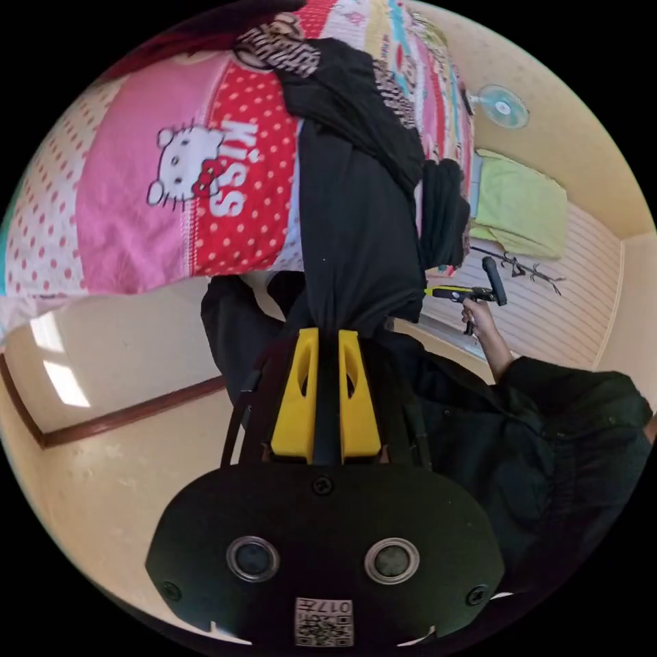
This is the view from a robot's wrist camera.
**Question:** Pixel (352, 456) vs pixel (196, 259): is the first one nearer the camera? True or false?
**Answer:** True

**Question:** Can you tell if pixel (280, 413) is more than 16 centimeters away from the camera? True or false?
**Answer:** False

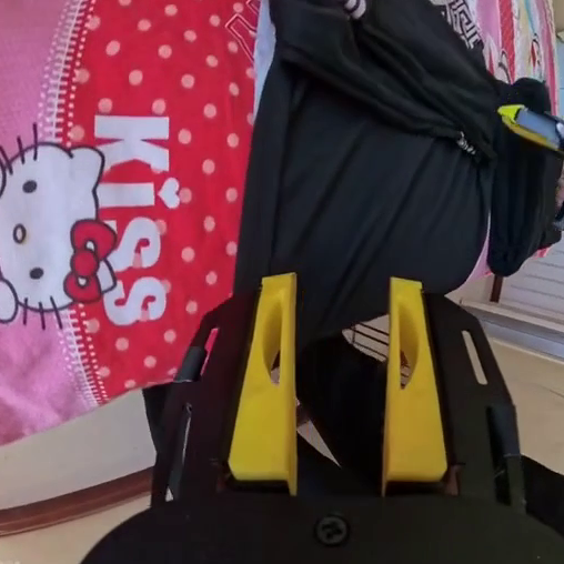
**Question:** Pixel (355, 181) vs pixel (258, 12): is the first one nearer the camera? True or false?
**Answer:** False

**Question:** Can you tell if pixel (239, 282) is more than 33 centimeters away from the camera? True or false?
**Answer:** False

